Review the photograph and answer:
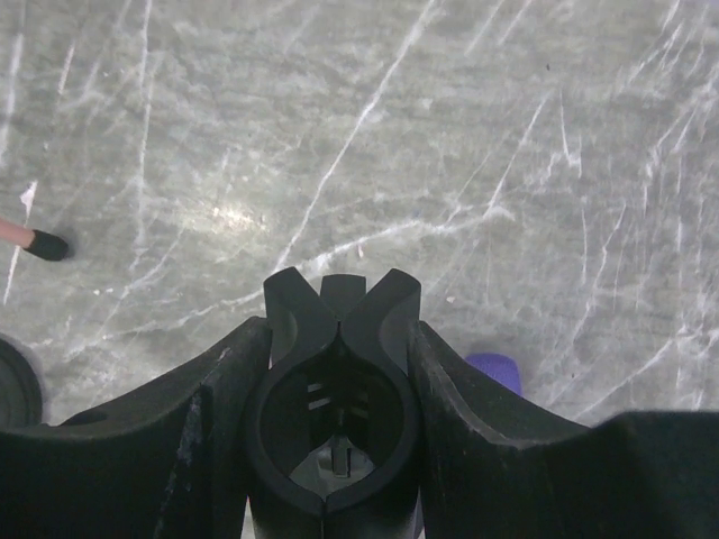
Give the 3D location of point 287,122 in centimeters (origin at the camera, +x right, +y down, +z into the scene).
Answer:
(-5.6, -11.2, 37.2)

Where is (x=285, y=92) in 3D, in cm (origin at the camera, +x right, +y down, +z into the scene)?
(-5.6, -13.5, 37.1)

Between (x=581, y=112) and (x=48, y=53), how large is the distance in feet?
1.353

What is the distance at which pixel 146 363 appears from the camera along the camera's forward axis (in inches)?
14.85

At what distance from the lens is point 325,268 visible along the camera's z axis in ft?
1.230

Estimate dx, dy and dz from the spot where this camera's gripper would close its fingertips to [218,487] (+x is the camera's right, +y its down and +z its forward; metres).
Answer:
(-0.020, 0.024, -0.056)

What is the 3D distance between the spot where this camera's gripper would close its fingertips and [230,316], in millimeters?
246

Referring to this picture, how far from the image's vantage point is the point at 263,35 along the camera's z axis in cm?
37.0

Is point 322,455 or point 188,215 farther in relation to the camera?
point 188,215

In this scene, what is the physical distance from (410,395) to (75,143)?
36.7cm

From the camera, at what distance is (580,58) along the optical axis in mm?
369

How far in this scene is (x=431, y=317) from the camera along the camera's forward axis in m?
0.375

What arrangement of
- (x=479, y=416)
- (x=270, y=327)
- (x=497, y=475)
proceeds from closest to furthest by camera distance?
(x=497, y=475) → (x=479, y=416) → (x=270, y=327)

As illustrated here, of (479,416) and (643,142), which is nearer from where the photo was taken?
(479,416)

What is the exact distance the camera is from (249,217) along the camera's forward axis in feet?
1.226

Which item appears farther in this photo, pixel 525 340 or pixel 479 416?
pixel 525 340

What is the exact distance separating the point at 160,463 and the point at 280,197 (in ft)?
1.047

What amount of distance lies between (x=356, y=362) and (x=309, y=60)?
30.6cm

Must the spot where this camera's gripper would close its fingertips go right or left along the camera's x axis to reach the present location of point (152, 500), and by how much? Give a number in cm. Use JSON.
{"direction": "left", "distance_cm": 2.1}

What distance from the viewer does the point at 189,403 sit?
0.081 m

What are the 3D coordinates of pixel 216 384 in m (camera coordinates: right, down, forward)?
(-0.027, 0.022, 0.092)

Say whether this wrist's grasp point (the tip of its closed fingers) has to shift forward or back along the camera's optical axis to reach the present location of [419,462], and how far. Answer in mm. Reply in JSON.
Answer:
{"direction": "back", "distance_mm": 38}

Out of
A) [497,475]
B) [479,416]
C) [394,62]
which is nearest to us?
[497,475]

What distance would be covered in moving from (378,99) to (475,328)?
0.190 meters

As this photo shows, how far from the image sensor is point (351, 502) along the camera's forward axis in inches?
3.94

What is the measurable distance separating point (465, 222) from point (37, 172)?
1.095 feet

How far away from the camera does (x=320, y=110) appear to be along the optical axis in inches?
14.62
